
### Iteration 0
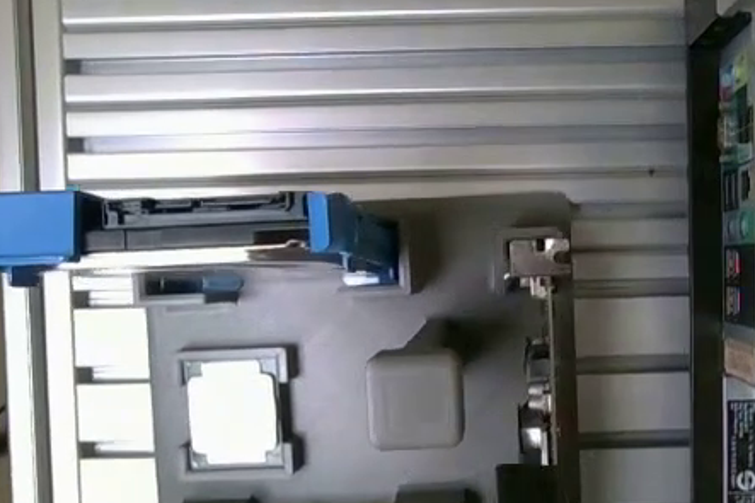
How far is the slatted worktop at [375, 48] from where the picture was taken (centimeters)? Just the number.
34.6

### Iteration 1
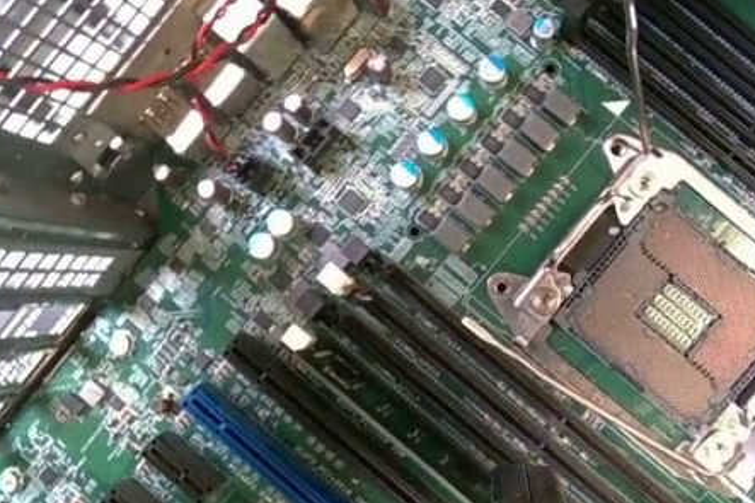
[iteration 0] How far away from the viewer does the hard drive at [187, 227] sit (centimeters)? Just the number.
18.9
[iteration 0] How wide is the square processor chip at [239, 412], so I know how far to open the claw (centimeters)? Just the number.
4.3
